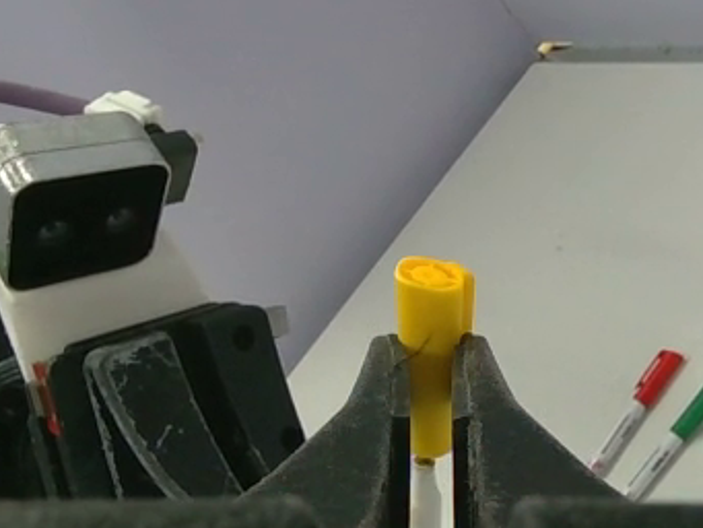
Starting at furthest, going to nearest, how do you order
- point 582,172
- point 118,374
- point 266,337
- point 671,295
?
point 582,172 > point 671,295 > point 266,337 > point 118,374

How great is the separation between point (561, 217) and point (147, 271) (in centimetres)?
50.7

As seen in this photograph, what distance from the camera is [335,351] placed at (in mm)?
812

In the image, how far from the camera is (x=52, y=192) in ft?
0.691

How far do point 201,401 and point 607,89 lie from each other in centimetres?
63.9

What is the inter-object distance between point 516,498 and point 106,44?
0.736 m

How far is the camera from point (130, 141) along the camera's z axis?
22.6cm

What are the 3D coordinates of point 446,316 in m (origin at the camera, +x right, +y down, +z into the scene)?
(0.016, 0.009, 0.134)

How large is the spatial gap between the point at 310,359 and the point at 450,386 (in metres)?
0.714

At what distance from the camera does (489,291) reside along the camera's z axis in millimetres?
694

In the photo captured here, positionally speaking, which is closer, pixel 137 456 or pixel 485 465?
pixel 485 465

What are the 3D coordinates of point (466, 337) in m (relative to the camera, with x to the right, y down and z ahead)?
(0.020, 0.013, 0.138)

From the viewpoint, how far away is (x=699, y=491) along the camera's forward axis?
0.444 m

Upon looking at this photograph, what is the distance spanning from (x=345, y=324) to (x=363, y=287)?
48mm

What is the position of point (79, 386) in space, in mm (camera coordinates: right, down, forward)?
(-72, 33, 224)

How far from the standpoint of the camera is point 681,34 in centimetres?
73.4

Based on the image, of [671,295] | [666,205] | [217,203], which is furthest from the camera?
[217,203]

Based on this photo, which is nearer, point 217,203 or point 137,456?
point 137,456

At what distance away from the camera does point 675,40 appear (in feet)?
2.450

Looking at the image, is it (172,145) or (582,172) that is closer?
(172,145)

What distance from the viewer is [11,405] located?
0.282m

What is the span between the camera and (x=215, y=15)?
775 millimetres

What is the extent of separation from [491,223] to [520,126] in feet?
0.452
